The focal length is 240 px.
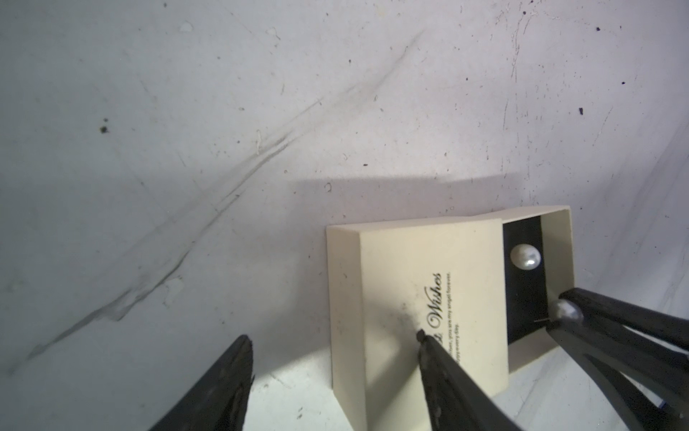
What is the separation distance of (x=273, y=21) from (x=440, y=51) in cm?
10.0

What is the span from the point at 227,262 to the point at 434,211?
0.114 m

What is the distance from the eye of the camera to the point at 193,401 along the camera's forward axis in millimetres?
64

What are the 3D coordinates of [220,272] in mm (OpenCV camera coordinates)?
(-51, 24, 103)

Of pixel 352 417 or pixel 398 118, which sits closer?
pixel 352 417

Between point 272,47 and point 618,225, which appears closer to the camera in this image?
point 272,47

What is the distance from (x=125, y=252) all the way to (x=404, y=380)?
0.117 m

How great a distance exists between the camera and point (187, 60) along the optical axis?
98 millimetres

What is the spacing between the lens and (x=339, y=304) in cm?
11.0

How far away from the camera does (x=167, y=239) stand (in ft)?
0.314

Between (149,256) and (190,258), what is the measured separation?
0.54 inches

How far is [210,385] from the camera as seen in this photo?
0.228 feet

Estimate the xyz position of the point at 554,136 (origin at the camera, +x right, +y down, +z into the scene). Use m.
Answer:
(0.172, -0.057, 0.193)

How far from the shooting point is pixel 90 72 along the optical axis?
87mm

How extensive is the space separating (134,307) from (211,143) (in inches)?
2.61

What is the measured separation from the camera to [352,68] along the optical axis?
125mm

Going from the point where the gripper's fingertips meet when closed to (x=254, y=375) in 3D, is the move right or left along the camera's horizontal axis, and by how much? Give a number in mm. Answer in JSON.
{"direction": "left", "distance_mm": 38}

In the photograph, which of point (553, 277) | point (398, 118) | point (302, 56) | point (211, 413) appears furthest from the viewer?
point (553, 277)

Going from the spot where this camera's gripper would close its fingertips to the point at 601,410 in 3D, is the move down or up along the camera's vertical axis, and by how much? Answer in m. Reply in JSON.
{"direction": "down", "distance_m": 0.120}

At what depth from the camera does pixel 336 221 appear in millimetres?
122

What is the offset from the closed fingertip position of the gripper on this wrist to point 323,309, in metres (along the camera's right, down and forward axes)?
(-0.008, -0.005, 0.025)

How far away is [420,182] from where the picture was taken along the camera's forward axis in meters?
0.141

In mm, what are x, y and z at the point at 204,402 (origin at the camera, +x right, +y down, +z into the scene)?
(-36, 47, 64)

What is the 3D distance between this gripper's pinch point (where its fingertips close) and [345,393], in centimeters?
2.8

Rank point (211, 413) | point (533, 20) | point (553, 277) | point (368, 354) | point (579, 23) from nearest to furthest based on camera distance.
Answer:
point (211, 413)
point (368, 354)
point (553, 277)
point (533, 20)
point (579, 23)

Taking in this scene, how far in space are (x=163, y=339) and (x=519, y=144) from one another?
23.5 cm

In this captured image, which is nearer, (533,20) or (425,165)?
(425,165)
